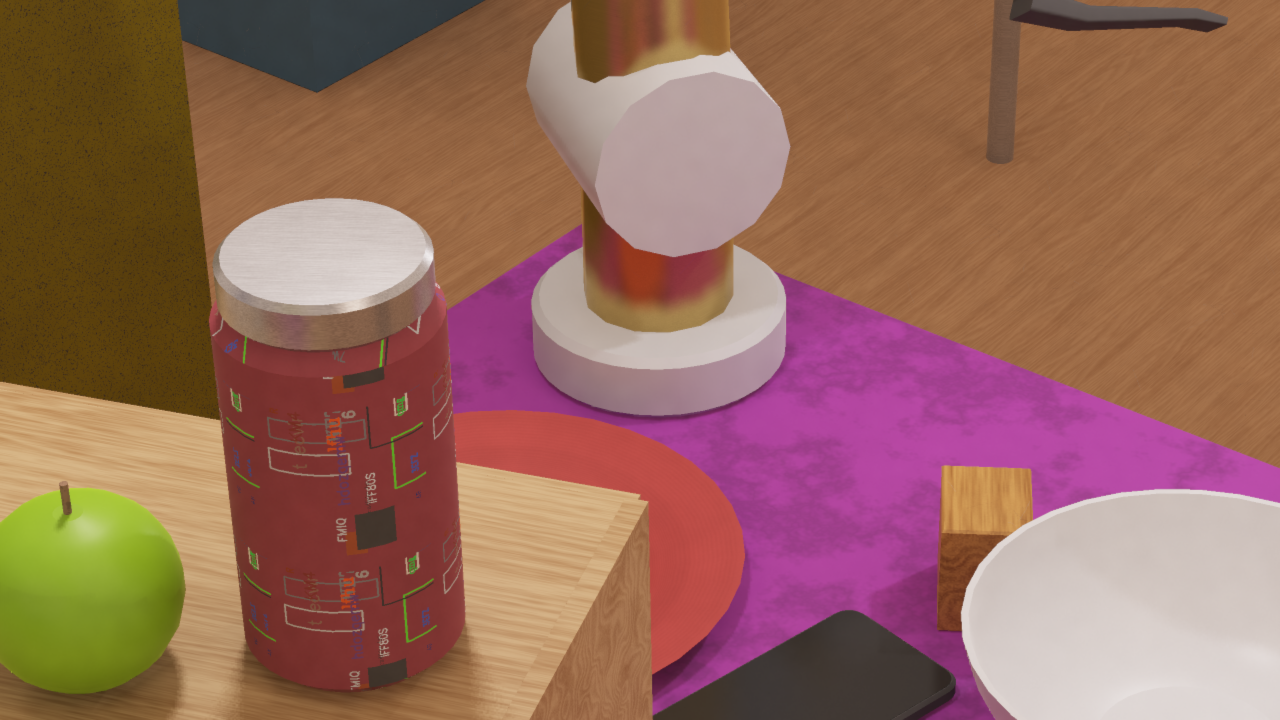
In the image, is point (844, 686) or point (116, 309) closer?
point (844, 686)

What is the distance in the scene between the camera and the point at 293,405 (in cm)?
81.6

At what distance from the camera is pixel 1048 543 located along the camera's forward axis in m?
1.301

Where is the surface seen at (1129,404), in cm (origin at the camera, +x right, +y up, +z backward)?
(44.0, -4.0, -271.1)

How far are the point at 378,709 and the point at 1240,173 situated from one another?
2.307 metres

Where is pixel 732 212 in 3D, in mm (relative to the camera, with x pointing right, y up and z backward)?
(44, 70, -1440)

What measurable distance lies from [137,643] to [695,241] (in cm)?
62.5

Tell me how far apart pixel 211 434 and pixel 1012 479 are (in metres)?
0.467

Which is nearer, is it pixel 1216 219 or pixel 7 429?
pixel 7 429

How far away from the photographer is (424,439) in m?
0.837

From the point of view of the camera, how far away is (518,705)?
87.0 cm

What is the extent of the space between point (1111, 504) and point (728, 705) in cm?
18.8

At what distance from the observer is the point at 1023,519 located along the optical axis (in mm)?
1315

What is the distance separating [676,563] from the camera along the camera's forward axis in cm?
136.9

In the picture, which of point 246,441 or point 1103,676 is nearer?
point 246,441

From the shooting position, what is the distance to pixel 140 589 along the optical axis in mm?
853

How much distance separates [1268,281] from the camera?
288.2 cm
